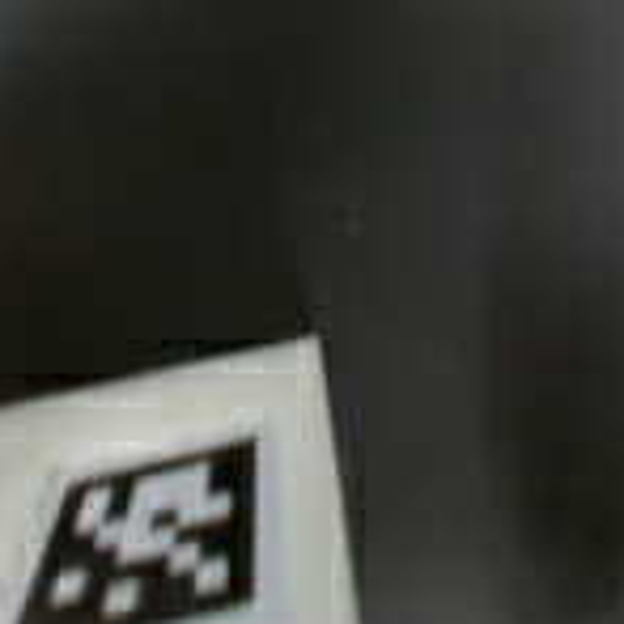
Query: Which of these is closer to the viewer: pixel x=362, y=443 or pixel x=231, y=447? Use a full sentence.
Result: Looking at pixel x=362, y=443 and pixel x=231, y=447, what sits nearer the lens is pixel x=231, y=447.
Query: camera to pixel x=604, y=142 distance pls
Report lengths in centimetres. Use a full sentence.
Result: The distance between the camera and pixel x=604, y=142 comes out to 8.8 cm.
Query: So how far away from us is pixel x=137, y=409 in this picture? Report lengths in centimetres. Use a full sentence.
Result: The distance from the camera to pixel x=137, y=409 is 8.1 cm.
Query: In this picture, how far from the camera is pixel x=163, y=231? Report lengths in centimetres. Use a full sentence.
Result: From where the picture was taken, pixel x=163, y=231 is about 8.6 cm away.
